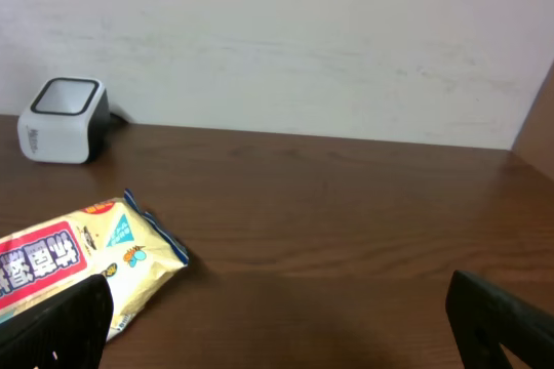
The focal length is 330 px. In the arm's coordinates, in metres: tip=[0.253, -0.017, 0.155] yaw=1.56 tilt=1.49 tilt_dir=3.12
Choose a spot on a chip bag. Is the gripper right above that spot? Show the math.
Chip bag: pixel (108, 240)
Spot straight below the gripper: below the image
Offset right in the image ≈ -0.127 m
Offset up in the image ≈ 0.146 m
Image right, in the arm's axes = (cos(yaw), sin(yaw)) = (cos(1.56), sin(1.56)) = (0.011, 1.000)
Image up, in the arm's axes = (-sin(yaw), cos(yaw)) = (-1.000, 0.011)
Move = offset right * image right + offset up * image up = -0.127 * (0.011, 1.000) + 0.146 * (-1.000, 0.011) = (-0.147, -0.125) m
Target = tip + move = (0.253, -0.017) + (-0.147, -0.125) = (0.106, -0.142) m
Distance to move = sqrt((-0.147)^2 + (-0.125)^2) = 0.193 m
Lined up (within 0.02 m)? 0.193 >= 0.02, so no
